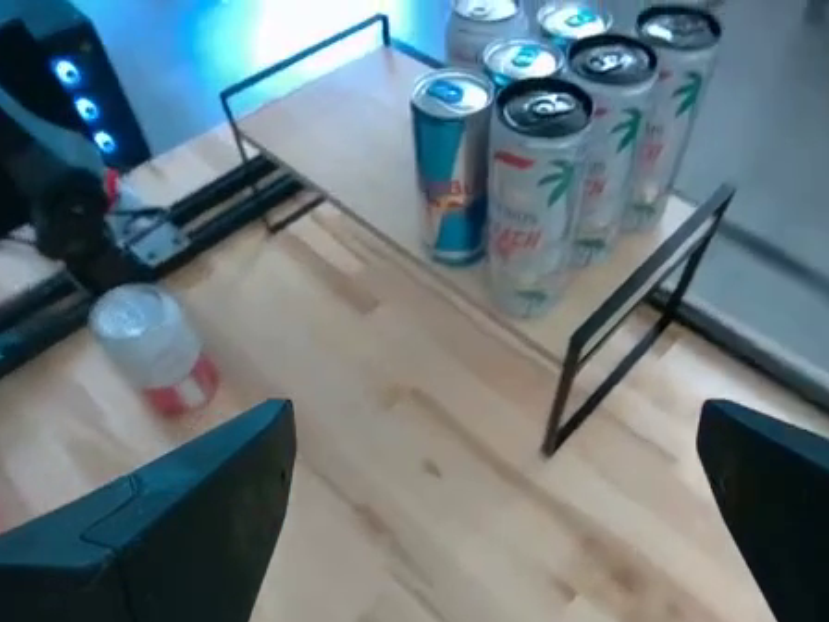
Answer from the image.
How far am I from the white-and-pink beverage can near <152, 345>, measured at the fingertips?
44.0 cm

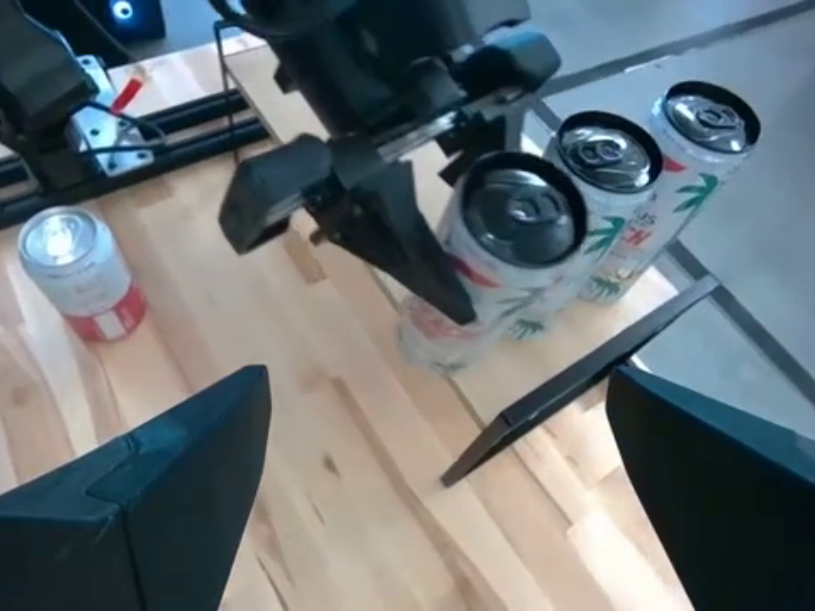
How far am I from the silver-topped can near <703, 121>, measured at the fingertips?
27.3 cm

